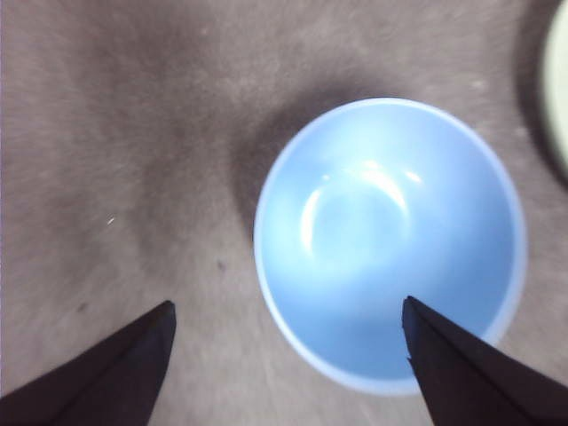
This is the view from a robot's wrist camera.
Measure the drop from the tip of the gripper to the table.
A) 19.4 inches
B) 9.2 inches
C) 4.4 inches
C) 4.4 inches
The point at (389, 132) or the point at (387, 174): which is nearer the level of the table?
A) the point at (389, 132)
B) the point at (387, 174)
B) the point at (387, 174)
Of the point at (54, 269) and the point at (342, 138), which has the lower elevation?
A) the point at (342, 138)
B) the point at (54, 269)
B) the point at (54, 269)
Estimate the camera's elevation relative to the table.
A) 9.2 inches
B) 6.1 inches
A) 9.2 inches
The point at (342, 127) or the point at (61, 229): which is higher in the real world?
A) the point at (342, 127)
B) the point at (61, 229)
A) the point at (342, 127)
